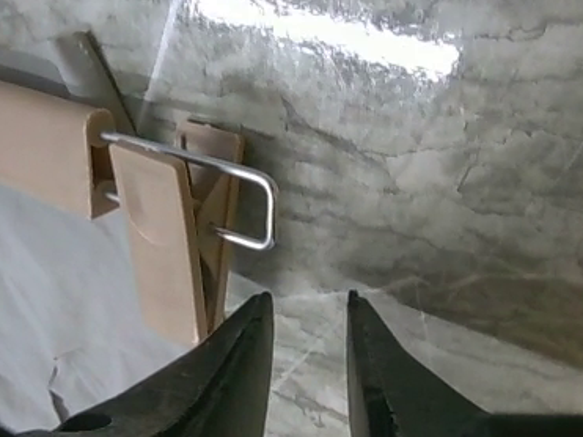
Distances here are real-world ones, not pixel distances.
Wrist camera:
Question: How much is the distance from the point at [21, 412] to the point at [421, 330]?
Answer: Approximately 0.237 m.

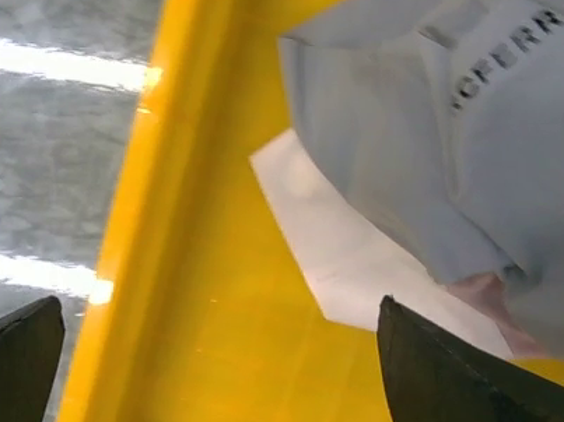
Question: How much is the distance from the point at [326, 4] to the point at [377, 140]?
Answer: Approximately 0.073 m.

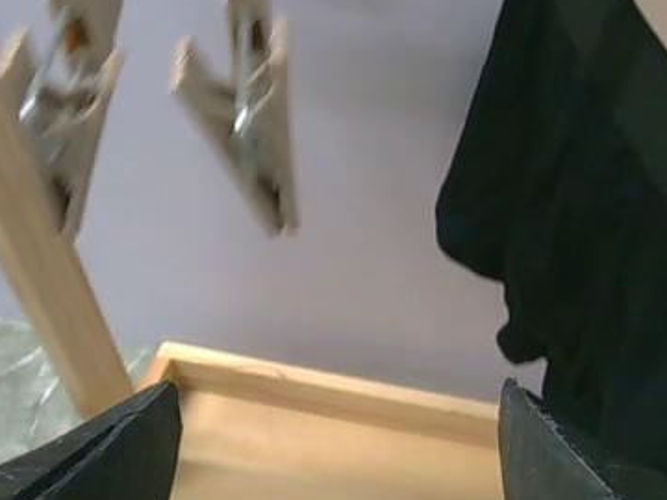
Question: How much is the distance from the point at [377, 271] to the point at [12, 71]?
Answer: Approximately 0.432 m.

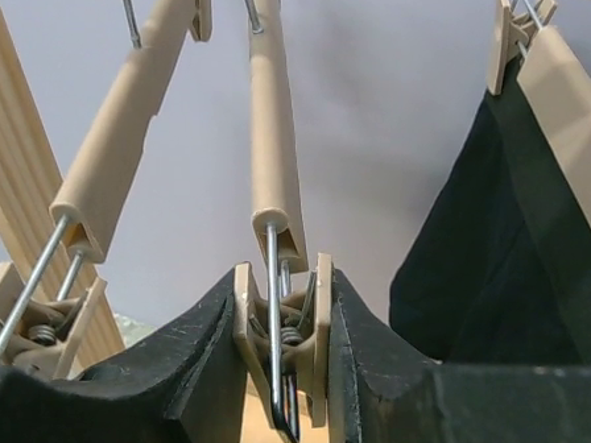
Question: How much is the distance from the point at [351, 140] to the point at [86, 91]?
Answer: Approximately 0.250 m.

